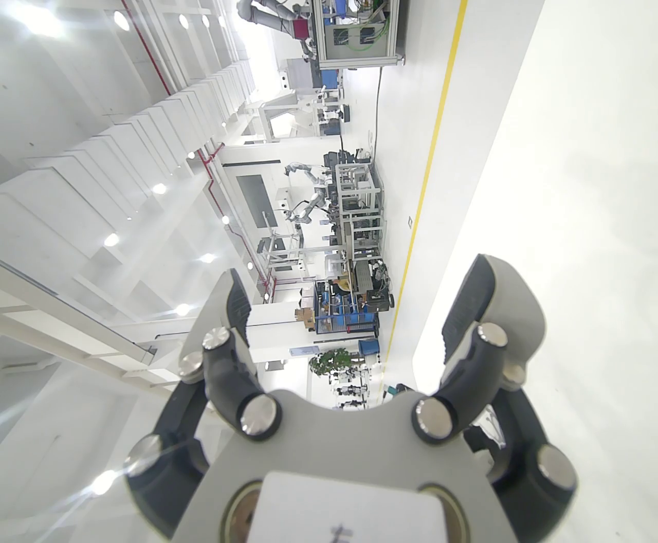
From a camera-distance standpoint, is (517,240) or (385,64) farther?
(385,64)

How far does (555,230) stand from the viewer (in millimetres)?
233

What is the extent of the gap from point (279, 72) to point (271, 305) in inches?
240.17

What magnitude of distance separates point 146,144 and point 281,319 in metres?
4.51

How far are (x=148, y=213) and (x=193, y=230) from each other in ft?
3.78

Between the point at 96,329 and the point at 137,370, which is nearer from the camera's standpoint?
the point at 96,329

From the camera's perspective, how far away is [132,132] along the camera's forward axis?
3.65 m

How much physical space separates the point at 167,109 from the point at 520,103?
5813 millimetres

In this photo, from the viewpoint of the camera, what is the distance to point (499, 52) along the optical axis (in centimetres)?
119.5

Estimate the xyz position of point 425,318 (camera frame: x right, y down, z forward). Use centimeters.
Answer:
(86.3, 72.7, 257.3)

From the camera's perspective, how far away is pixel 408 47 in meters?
2.40

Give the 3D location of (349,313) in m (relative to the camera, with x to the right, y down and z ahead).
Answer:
(0.026, 1.410, 5.408)

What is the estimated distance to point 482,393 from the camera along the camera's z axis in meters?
0.06

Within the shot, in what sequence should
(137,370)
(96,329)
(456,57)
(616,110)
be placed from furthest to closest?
(137,370), (96,329), (456,57), (616,110)

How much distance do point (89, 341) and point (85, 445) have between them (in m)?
1.71

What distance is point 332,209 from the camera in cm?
446.1

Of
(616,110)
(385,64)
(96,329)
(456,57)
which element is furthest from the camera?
(96,329)

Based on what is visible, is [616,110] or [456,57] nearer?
[616,110]

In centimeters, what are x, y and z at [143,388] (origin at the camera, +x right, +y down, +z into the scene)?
(-461.3, 303.6, 515.3)

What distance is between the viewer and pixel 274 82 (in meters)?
6.17

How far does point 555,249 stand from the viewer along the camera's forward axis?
23.5 cm

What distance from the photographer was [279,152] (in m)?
6.41

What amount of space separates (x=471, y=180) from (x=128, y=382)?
7.29m
